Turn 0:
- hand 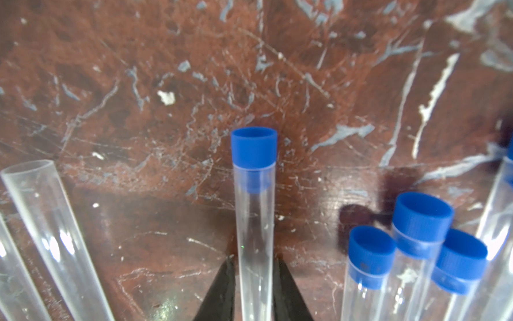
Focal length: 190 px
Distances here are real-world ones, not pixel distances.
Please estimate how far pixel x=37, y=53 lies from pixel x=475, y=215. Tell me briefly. 6.9 inches or so.
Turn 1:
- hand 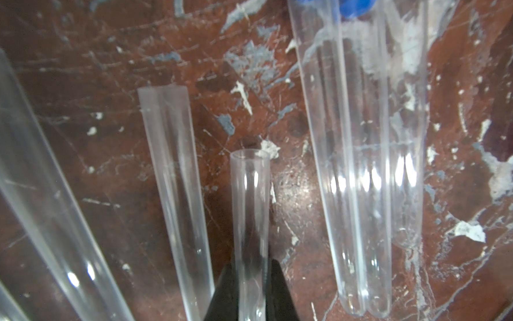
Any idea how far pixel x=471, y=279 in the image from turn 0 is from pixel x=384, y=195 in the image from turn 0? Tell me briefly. Around 1.5 inches, point to point.
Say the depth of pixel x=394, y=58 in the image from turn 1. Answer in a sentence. It's 3.1 inches away.
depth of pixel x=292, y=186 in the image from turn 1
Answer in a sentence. It's 3.5 inches away.
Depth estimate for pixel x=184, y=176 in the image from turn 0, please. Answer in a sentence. That's 3.2 inches.
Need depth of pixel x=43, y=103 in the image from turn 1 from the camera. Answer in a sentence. I'd say 2.6 inches.
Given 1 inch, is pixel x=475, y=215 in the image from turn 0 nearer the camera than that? No.
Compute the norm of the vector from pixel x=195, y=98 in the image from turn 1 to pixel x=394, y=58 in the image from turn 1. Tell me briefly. Just about 3.2 inches.
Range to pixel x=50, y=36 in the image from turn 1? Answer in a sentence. The depth is 2.4 inches.
